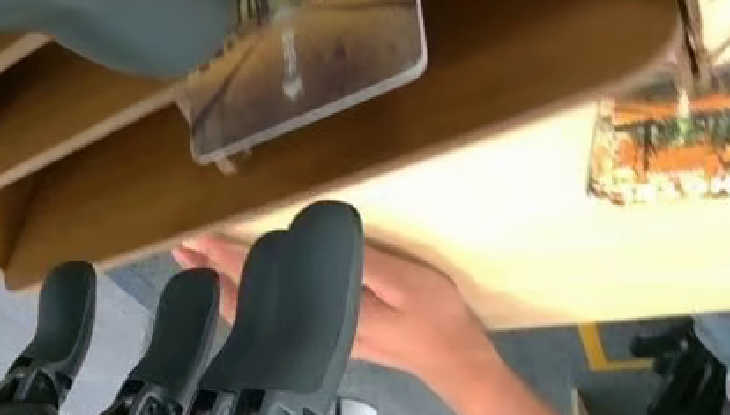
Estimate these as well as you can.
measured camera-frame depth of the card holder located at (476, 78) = 15.7 cm
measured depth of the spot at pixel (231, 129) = 15.1 cm
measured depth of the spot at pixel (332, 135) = 17.2 cm
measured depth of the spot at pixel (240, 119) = 15.0 cm
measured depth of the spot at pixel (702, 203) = 38.7 cm
